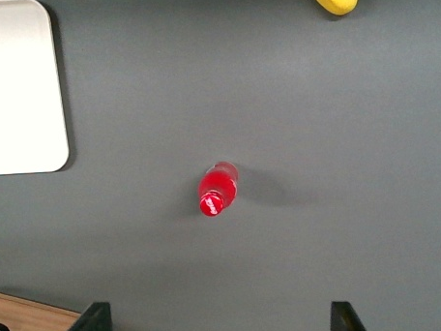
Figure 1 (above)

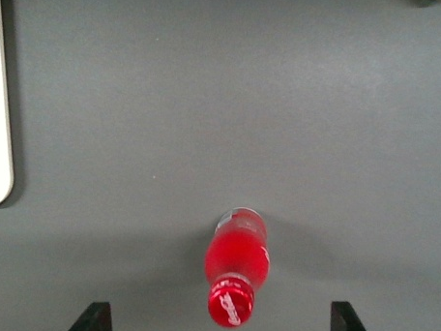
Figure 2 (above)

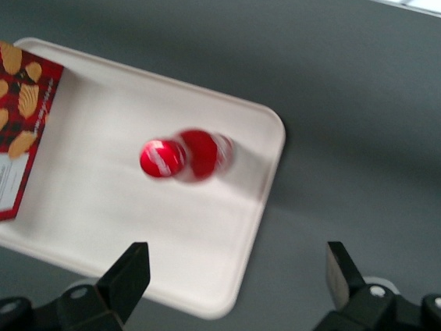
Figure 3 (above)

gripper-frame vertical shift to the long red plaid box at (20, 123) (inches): up 2
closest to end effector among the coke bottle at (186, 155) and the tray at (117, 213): coke bottle
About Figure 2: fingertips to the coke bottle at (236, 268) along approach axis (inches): 4
